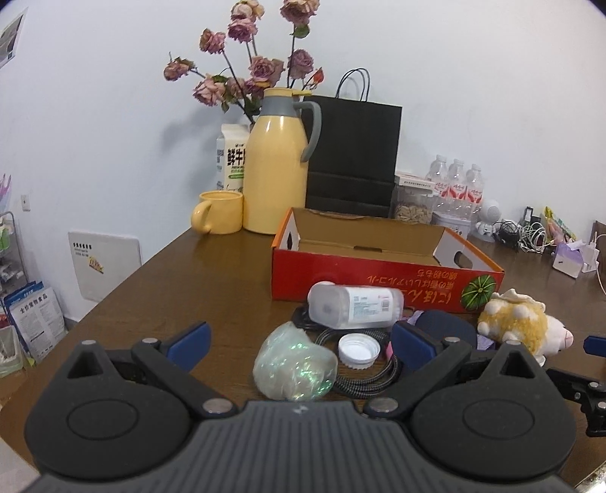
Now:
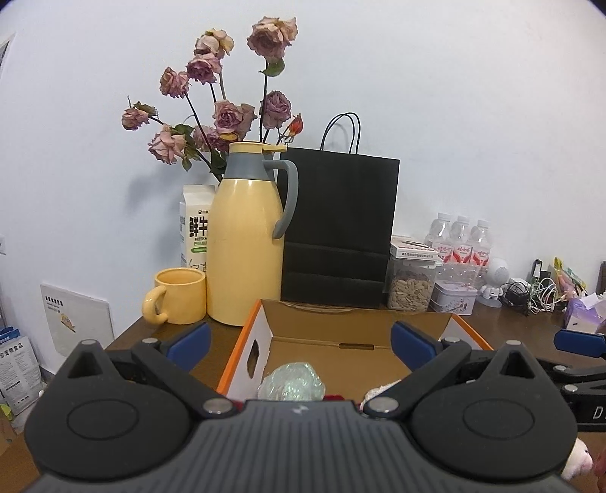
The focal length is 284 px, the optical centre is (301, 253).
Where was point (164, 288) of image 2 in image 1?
[210, 202]
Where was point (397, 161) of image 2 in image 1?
[399, 108]
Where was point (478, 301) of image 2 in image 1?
[473, 235]
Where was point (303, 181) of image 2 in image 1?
[322, 122]
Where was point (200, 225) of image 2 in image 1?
[236, 155]
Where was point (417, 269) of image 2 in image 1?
[418, 198]
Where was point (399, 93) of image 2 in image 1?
[403, 54]
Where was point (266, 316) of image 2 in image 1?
[296, 221]
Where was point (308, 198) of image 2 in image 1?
[326, 136]
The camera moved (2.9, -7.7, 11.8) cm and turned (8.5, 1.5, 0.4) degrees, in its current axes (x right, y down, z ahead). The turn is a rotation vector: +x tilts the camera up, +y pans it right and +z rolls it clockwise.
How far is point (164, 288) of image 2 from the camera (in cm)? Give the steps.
Same point in image 1: (210, 202)
Lens distortion: too large to triangulate
Estimated depth ≈ 42.5 cm
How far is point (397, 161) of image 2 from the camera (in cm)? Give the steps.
Same point in image 1: (399, 108)
Lens distortion: too large to triangulate
Estimated depth ≈ 53.2 cm
